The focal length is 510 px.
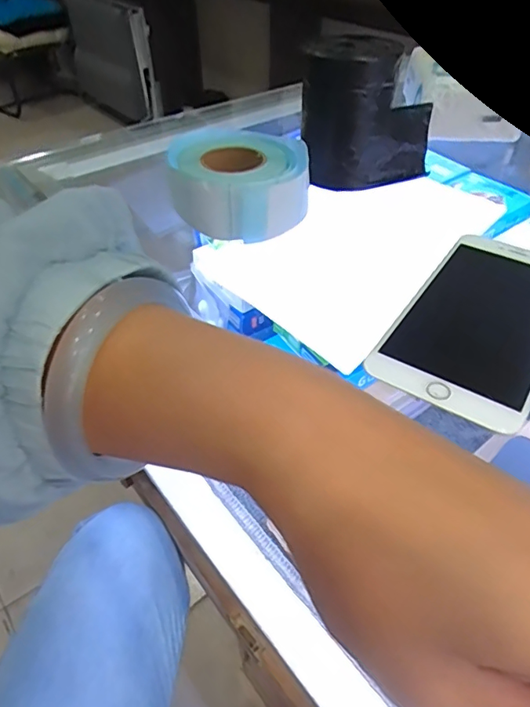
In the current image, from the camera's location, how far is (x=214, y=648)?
3.313 ft

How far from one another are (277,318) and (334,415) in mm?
522

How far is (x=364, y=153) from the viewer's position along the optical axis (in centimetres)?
37.0

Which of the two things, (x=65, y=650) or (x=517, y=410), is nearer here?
(x=517, y=410)

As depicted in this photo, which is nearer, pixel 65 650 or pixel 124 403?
pixel 124 403

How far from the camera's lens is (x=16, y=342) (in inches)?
5.91

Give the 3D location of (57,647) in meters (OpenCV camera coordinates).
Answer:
(-0.180, 0.255, 0.443)

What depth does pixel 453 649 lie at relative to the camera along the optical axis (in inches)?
4.19

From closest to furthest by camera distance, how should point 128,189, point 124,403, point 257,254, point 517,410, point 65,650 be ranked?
point 124,403 → point 517,410 → point 65,650 → point 128,189 → point 257,254

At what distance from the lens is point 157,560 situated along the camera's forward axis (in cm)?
53.9

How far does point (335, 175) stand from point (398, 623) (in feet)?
1.101

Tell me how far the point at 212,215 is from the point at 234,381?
22.2 centimetres

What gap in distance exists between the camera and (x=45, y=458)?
0.159m

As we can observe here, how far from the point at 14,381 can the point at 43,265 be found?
0.127ft

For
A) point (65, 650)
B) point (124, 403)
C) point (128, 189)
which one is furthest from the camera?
point (128, 189)

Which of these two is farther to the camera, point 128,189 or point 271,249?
point 271,249

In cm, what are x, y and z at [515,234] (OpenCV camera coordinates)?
(30.9, -14.6, 62.7)

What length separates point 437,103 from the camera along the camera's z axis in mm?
437

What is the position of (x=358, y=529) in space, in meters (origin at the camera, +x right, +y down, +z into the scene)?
(0.021, 0.039, 0.112)

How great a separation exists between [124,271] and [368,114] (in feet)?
0.867

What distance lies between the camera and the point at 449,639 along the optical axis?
0.345ft

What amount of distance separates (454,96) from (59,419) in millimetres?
434

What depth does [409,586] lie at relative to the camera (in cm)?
10.8
